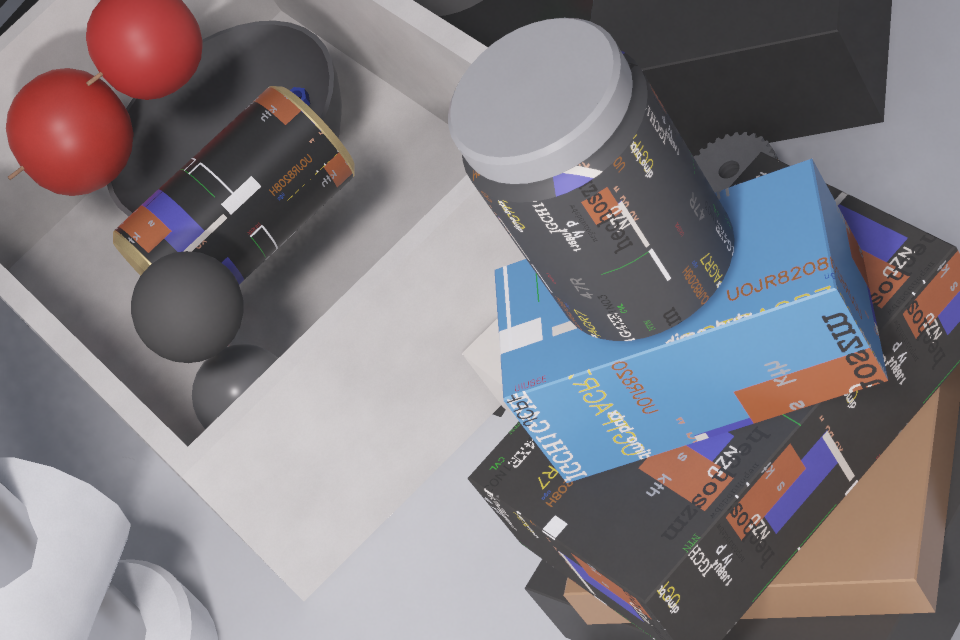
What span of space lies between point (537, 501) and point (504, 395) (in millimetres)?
65

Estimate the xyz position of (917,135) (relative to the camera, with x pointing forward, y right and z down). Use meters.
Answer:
(1.234, 0.221, -0.093)

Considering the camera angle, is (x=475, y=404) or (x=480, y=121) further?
(x=475, y=404)

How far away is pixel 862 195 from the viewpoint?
1227 mm

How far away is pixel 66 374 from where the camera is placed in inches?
55.65

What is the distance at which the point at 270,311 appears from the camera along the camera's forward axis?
53.69 inches

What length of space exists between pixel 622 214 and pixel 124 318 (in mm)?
588

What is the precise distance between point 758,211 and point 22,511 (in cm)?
39.8

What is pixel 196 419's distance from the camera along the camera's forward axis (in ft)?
4.39

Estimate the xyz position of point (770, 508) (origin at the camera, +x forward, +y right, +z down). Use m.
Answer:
(0.979, 0.117, 0.076)

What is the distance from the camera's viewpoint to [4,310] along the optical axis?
57.98 inches

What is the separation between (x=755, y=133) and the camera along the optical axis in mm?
1270

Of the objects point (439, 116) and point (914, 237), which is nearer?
point (914, 237)

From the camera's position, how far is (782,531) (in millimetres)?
990

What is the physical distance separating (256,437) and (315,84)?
1.066ft

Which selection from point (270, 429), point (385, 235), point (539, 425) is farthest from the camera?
point (385, 235)

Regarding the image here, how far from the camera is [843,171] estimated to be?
48.89 inches

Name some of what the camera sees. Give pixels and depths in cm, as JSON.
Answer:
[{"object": "jar", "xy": [591, 179], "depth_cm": 87.2}, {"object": "can", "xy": [242, 189], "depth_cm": 127.0}]
